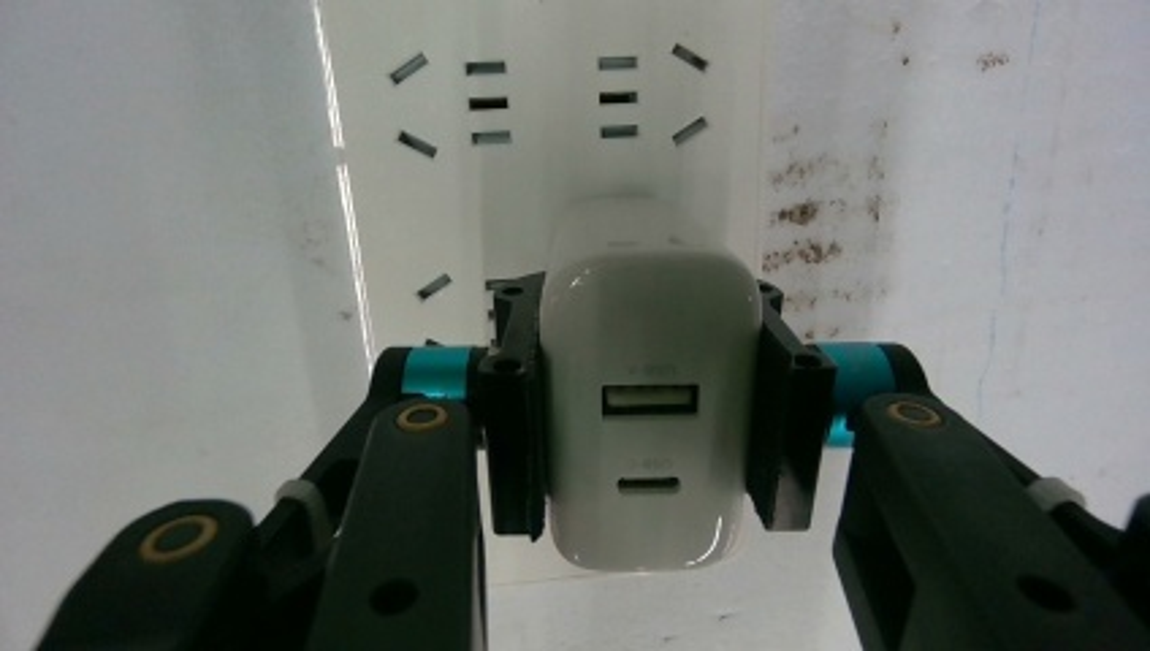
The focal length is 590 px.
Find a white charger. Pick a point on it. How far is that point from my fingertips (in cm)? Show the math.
Where the fingertips would meet: at (620, 370), depth ≈ 11.2 cm
White charger: at (652, 305), depth ≈ 8.2 cm
Ahead = object depth − fingertip depth = 8.2 − 11.2 = -3.0 cm
Right of the fingertips ≈ 0.2 cm
Down from the fingertips ≈ -1.1 cm
Total distance = √(ahead² + right² + down²) = √((-3.0)² + 0.2² + (-1.1)²) = 3.2 cm
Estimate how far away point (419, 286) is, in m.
0.12
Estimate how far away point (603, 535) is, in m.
0.09
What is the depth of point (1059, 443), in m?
0.18
